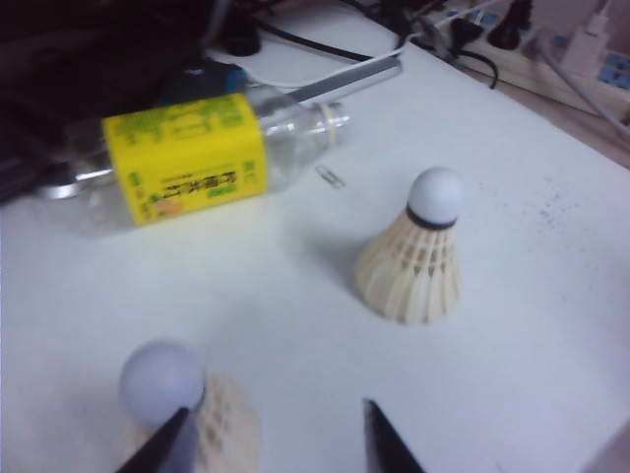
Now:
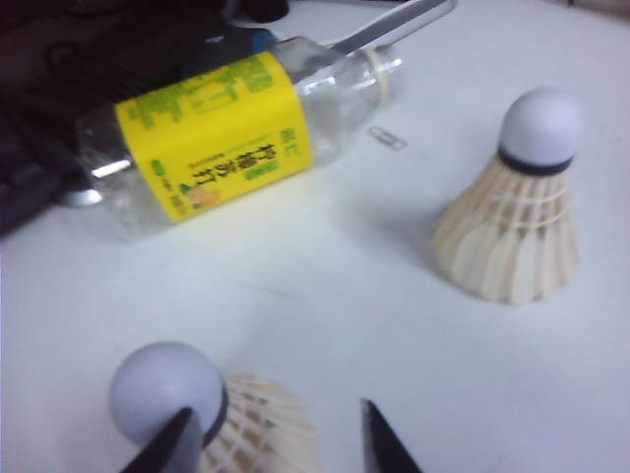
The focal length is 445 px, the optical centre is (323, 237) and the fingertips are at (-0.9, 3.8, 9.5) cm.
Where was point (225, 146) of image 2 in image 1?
[195, 168]
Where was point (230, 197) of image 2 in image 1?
[191, 210]
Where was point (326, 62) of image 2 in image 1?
[288, 109]
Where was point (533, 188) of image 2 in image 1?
[427, 238]
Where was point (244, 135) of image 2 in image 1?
[212, 161]
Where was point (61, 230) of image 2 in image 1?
[30, 218]
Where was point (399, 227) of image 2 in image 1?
[330, 253]
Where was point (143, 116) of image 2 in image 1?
[127, 133]
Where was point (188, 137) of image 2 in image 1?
[165, 157]
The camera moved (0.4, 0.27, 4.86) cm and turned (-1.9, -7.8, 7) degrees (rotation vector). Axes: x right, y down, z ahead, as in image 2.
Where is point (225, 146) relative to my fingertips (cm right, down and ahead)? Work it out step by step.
Match in image 1: (195, 168)
Lens distortion: small
Without the rotation = (195, 168) rotated by (1.9, 7.8, -7) degrees = (250, 167)
Disparity in x = 250 − 225 = 25 px
Pixels from centre = 250 − 323 = -73 px
Depth = (focal length × move right − pixels from centre × move ahead) ÷ disparity = (445 × 0.4 − (-73) × 4.86) ÷ 25 = (178 − (-354.78)) ÷ 25 = 532.78 ÷ 25 = 21.3 cm
Right of the camera = (x − centre x) × depth ÷ focal length = (225 − 323) × 21.3 ÷ 445 = -4.7 cm
Down from the camera = (y − centre y) × depth ÷ focal length = (146 − 237) × 21.3 ÷ 445 = -4.4 cm
From the fingertips = (right, down, depth) − fingertips = (-4.7, -4.4, 21.3) − (-0.9, 3.8, 9.5) = (-3.8, -8.2, 11.8) cm
Between the fingers? no
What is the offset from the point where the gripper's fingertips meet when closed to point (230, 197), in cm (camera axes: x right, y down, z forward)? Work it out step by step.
Match in image 1: (191, 210)
Lens distortion: small
Without the rotation = (191, 210) rotated by (1.9, 7.8, -7) degrees = (251, 208)
Disparity in x = 251 − 230 = 21 px
Pixels from centre = 251 − 323 = -72 px
Depth = (focal length × move right − pixels from centre × move ahead) ÷ disparity = (445 × 0.4 − (-72) × 4.86) ÷ 21 = (178 − (-349.92)) ÷ 21 = 527.92 ÷ 21 = 25.1 cm
Right of the camera = (x − centre x) × depth ÷ focal length = (230 − 323) × 25.1 ÷ 445 = -5.2 cm
Down from the camera = (y − centre y) × depth ÷ focal length = (197 − 237) × 25.1 ÷ 445 = -2.3 cm
From the fingertips = (right, down, depth) − fingertips = (-5.2, -2.3, 25.1) − (-0.9, 3.8, 9.5) = (-4.3, -6.1, 15.6) cm
Between the fingers? no
